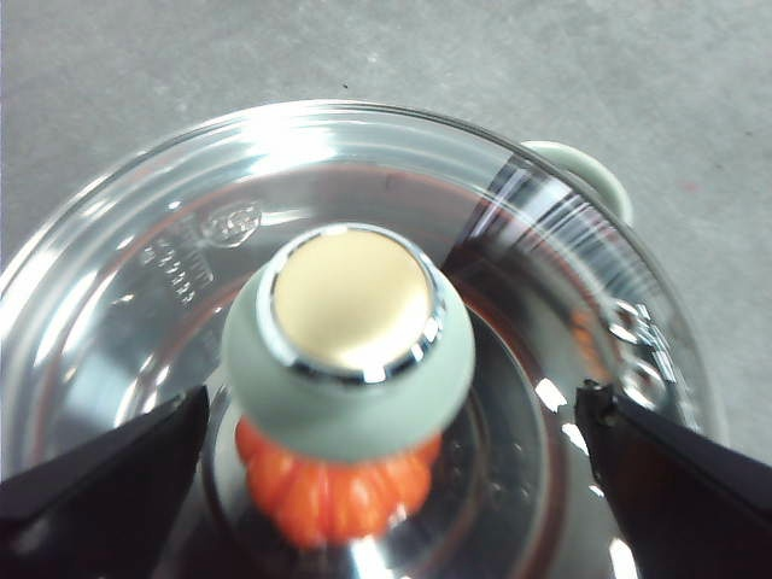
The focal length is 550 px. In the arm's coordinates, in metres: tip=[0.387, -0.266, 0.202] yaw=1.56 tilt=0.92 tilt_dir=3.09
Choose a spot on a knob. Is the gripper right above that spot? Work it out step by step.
Knob: pixel (349, 327)
Spot straight below the gripper: (391, 421)
Error right in the picture ≈ -0.012 m
Error up in the picture ≈ 0.017 m
Picture right, in the arm's axes = (cos(yaw), sin(yaw)) = (cos(1.56), sin(1.56)) = (0.011, 1.000)
Picture up, in the arm's axes = (-sin(yaw), cos(yaw)) = (-1.000, 0.011)
Move = error right × picture right + error up × picture up = -0.012 × (0.011, 1.000) + 0.017 × (-1.000, 0.011) = (-0.017, -0.012) m
New position = tip + move = (0.387, -0.266) + (-0.017, -0.012) = (0.370, -0.278) m
Distance to move = √((-0.017)² + (-0.012)²) = 0.021 m
Lined up (within 0.02 m)? 0.021 ≥ 0.02, so no
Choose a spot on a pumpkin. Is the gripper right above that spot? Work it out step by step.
Pumpkin: pixel (333, 496)
Spot straight below the gripper: (391, 421)
Error right in the picture ≈ -0.019 m
Error up in the picture ≈ -0.004 m
Picture right, in the arm's axes = (cos(yaw), sin(yaw)) = (cos(1.56), sin(1.56)) = (0.011, 1.000)
Picture up, in the arm's axes = (-sin(yaw), cos(yaw)) = (-1.000, 0.011)
Move = error right × picture right + error up × picture up = -0.019 × (0.011, 1.000) + (-0.004) × (-1.000, 0.011) = (0.004, -0.019) m
New position = tip + move = (0.387, -0.266) + (0.004, -0.019) = (0.391, -0.285) m
Distance to move = √(0.004² + (-0.019)²) = 0.019 m
Lined up (within 0.02 m)? 0.019 < 0.02, so yes
